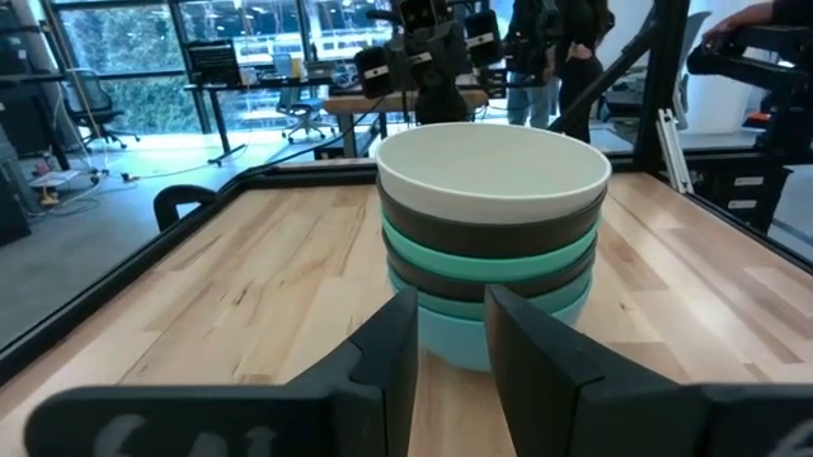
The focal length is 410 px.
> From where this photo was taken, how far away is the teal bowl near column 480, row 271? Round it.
Roughly 23 cm
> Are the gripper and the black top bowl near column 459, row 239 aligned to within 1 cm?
No
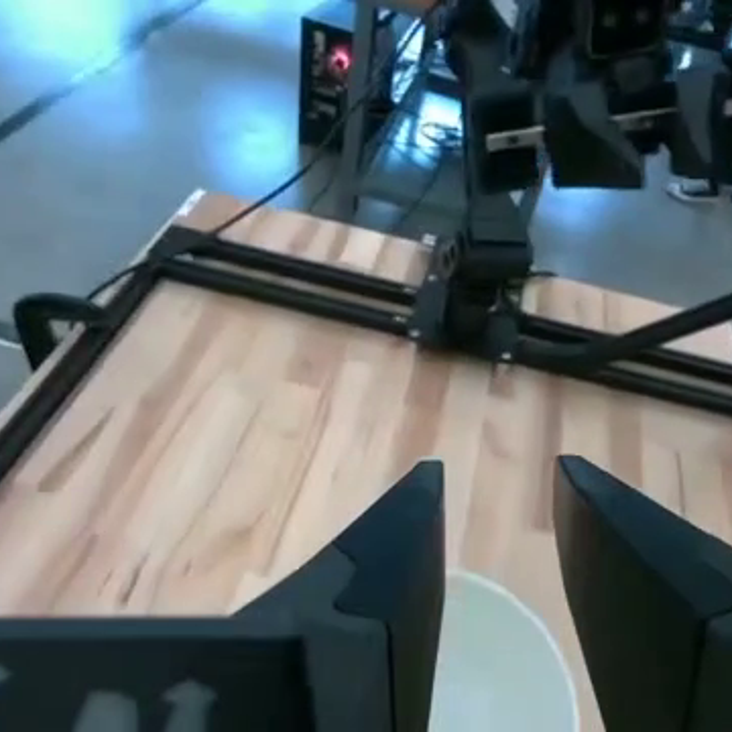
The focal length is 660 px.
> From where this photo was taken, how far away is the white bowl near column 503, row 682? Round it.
Roughly 40 cm
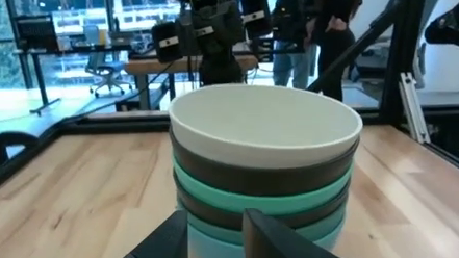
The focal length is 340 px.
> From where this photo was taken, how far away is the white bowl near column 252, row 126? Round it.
Roughly 33 cm
